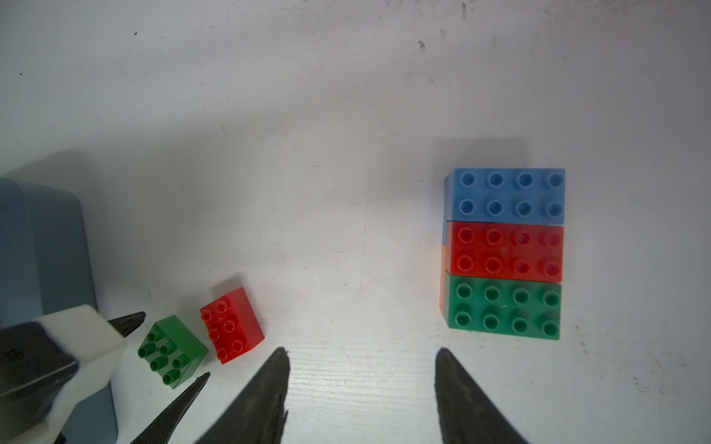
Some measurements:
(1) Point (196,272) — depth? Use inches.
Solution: About 9.2 inches
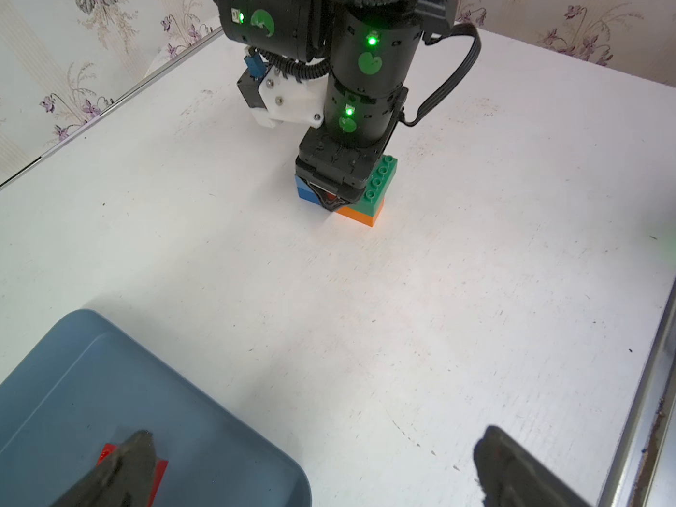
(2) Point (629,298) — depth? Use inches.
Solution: About 12.7 inches
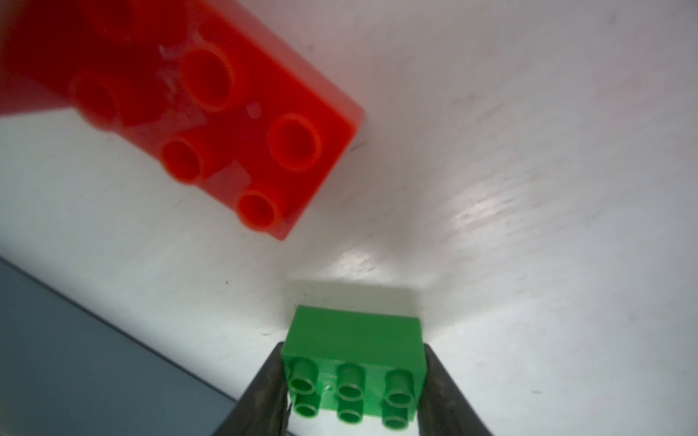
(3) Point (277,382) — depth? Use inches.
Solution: About 2.9 inches
